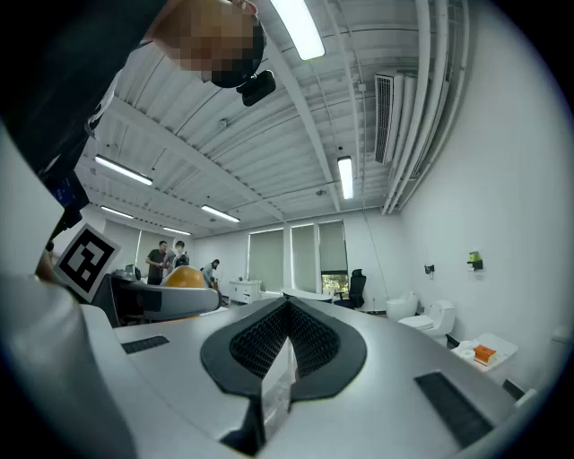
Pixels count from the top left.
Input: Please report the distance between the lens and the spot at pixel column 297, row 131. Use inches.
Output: 59.3 in.
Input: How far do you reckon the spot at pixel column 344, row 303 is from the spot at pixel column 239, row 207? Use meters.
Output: 3.252 m.
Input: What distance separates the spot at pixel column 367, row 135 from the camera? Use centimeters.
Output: 147.2 cm.
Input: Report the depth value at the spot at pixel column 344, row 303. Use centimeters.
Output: 251.2 cm.
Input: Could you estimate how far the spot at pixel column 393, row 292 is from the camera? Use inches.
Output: 97.8 in.
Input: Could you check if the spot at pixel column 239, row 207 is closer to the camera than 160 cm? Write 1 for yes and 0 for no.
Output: 0
